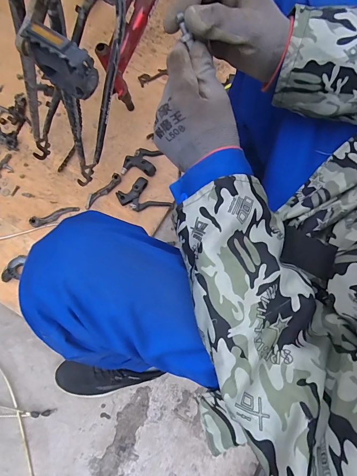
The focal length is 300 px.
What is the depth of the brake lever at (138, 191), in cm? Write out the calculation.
Endpoints: (138, 177), (169, 207)
Physical size ≈ 11.1 cm
Size in the image = √((169 − 138)² + (207 − 177)²) = 43 px
Distance = focal length × physical size ÷ size in the image = 300 × 11.1 ÷ 43 = 77.4 cm
